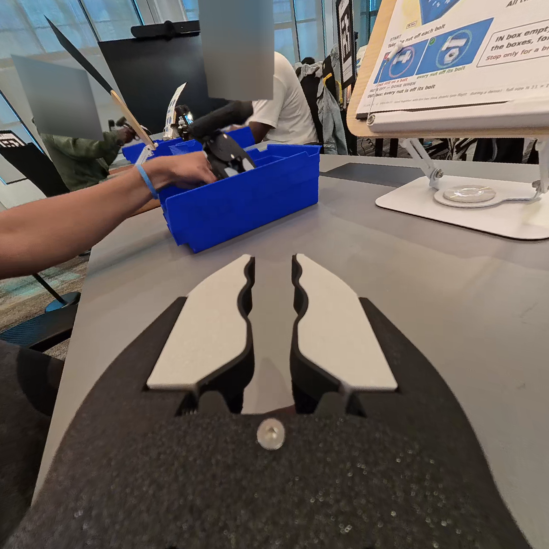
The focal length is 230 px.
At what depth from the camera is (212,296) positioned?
0.094m

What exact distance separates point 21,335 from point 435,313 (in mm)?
525

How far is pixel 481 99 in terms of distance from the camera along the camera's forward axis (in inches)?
9.00

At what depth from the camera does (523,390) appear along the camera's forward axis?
148mm

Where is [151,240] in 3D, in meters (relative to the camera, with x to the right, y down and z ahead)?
(-0.261, -0.072, 0.491)

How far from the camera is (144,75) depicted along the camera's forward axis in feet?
9.700

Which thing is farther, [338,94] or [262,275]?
[338,94]

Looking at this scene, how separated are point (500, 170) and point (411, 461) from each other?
577 mm

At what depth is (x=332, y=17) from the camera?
4764 millimetres

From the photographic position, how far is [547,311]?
7.37 inches

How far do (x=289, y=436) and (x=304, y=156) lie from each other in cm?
42.5

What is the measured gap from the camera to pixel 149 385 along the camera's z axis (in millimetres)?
62

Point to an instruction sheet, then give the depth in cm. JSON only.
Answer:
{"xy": [463, 59], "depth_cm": 24.3}

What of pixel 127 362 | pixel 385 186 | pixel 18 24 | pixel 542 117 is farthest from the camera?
pixel 18 24

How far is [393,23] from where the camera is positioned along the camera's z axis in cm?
30.8

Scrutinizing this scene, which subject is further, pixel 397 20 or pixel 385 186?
pixel 385 186

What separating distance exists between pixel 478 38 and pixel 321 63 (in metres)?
1.351

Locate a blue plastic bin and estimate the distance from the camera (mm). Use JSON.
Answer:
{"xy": [243, 205], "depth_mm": 392}

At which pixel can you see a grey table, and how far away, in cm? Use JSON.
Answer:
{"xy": [371, 261], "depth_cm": 28.6}

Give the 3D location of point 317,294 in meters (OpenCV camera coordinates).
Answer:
(0.018, 0.008, 0.096)
